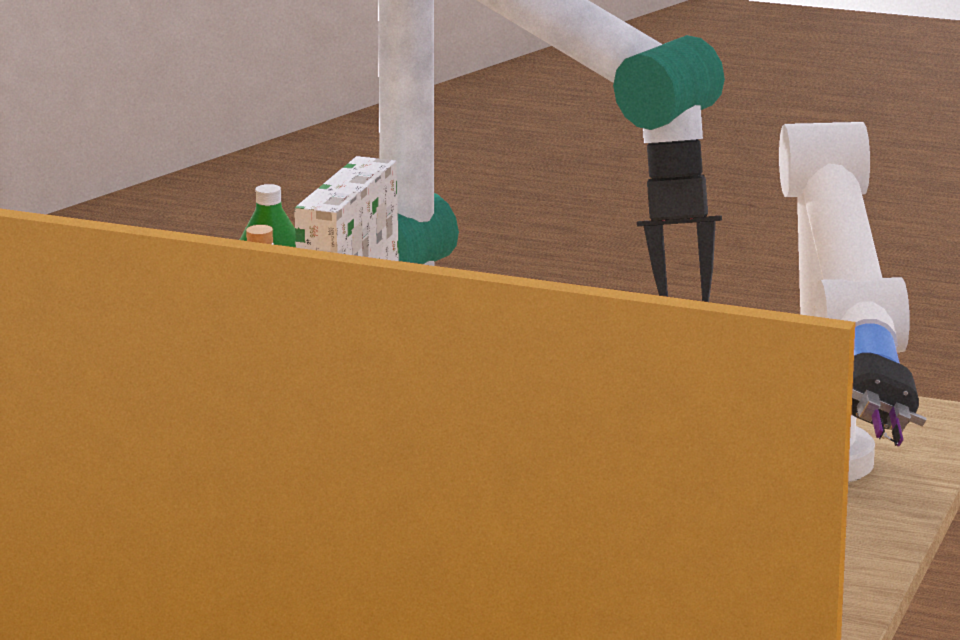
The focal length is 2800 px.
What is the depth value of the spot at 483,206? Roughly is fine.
The spot at 483,206 sits about 21 feet away.
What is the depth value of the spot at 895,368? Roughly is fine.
The spot at 895,368 sits about 10 feet away.
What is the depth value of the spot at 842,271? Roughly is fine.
The spot at 842,271 sits about 10 feet away.
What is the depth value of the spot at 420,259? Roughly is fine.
The spot at 420,259 sits about 12 feet away.
